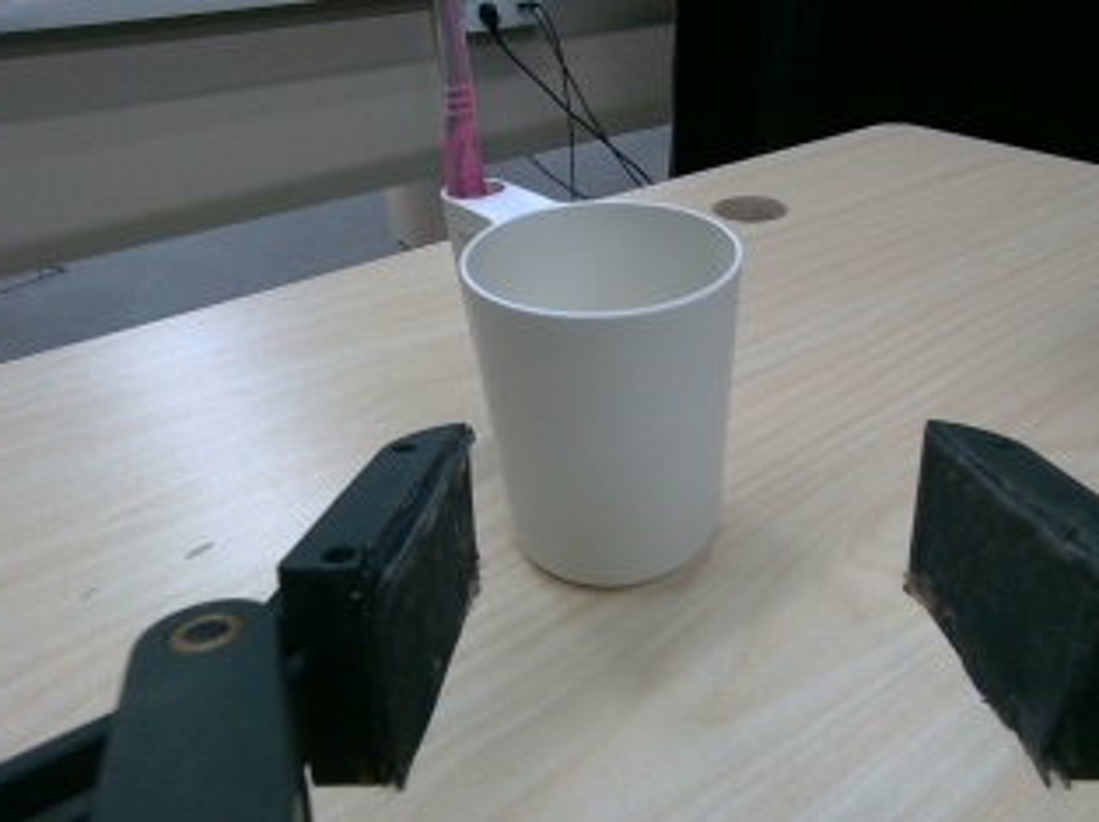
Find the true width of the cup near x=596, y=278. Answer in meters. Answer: 0.067m
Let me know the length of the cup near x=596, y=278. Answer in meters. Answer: 0.116m
